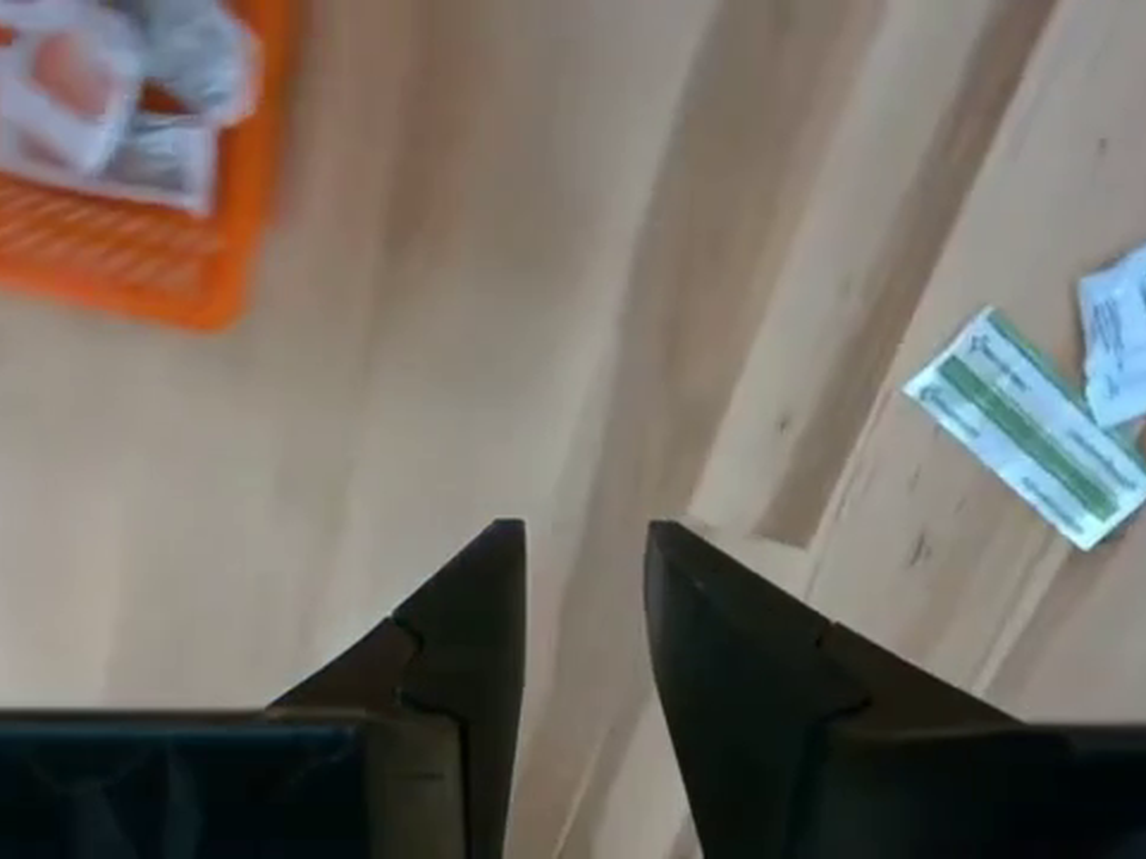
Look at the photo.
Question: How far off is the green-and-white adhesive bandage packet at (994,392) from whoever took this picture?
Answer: 9 in

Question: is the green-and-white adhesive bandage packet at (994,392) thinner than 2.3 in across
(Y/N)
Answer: Y

